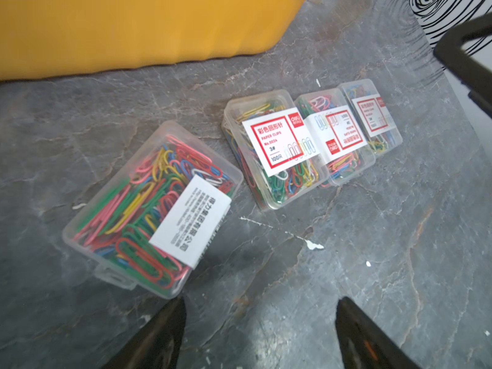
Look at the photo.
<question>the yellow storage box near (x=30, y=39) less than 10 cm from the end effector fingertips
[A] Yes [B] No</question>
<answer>B</answer>
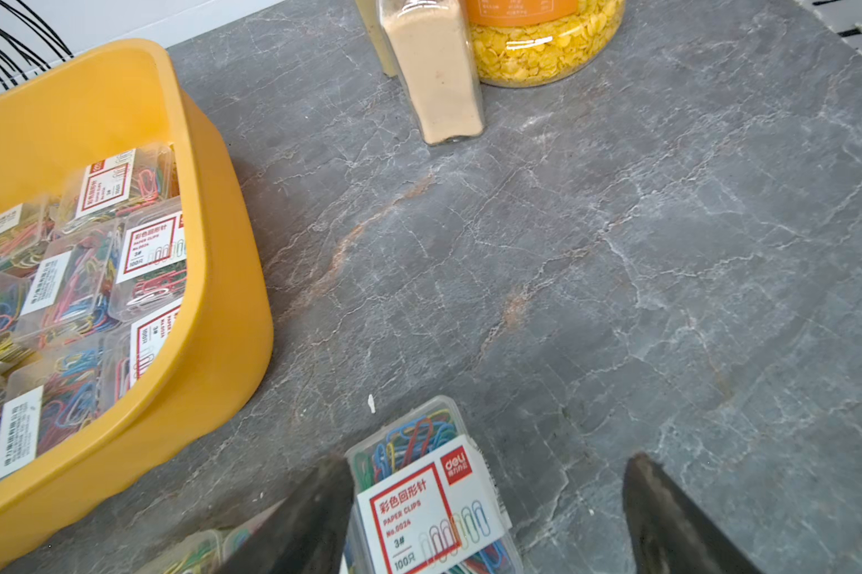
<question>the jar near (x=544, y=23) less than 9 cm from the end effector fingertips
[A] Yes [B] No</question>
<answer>B</answer>
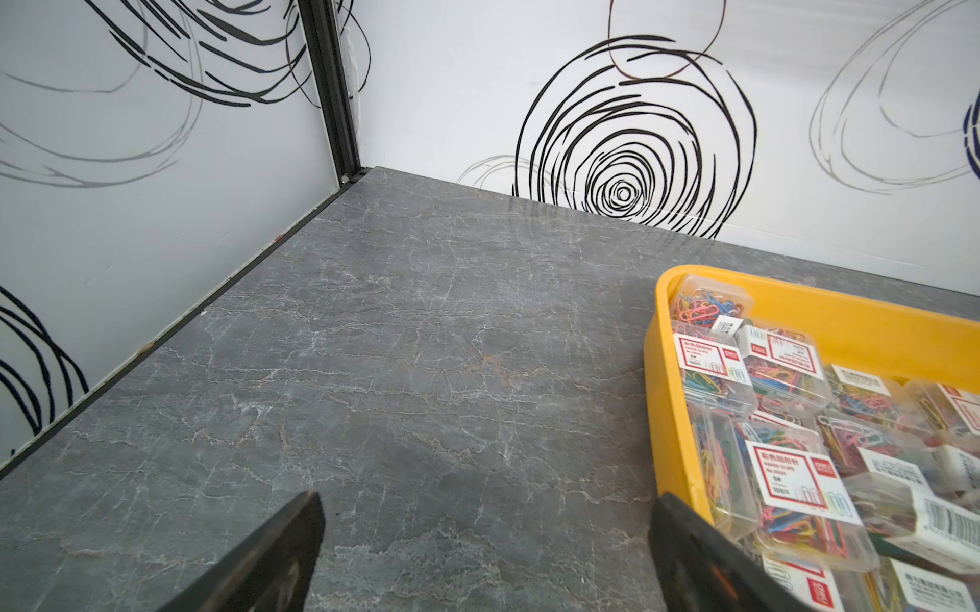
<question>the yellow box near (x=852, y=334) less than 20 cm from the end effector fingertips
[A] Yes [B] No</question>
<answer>B</answer>
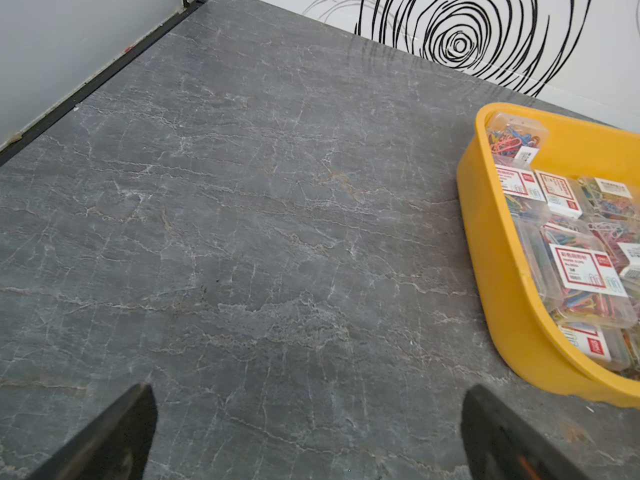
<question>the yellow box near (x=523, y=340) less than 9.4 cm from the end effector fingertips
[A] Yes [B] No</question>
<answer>B</answer>
